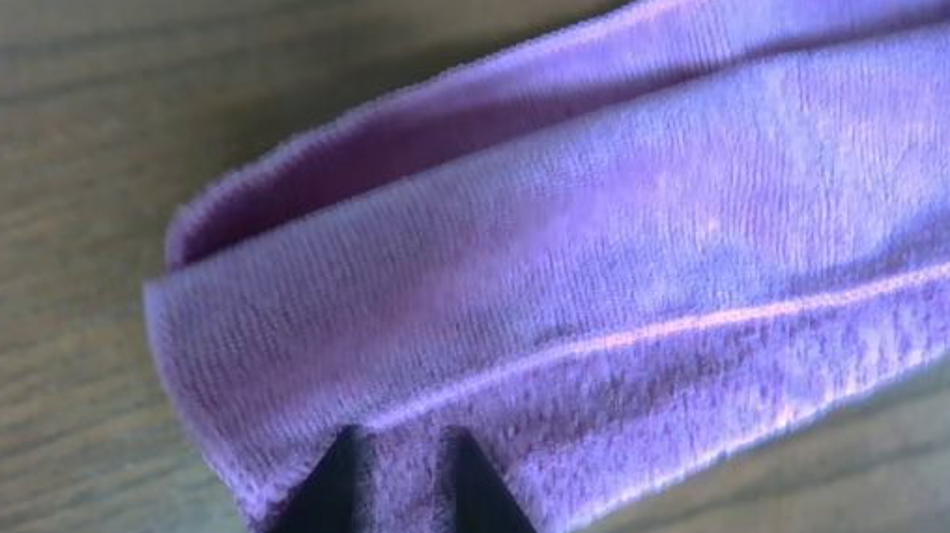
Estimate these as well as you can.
Input: Relative to the gripper, how far over to the left or right is the purple cloth at pixel x=610, y=251, in centimeters? Positive means right.
Output: 6
Input: Does the TCP fall short of the purple cloth at pixel x=610, y=251 after 10 cm along its heading?
Output: no
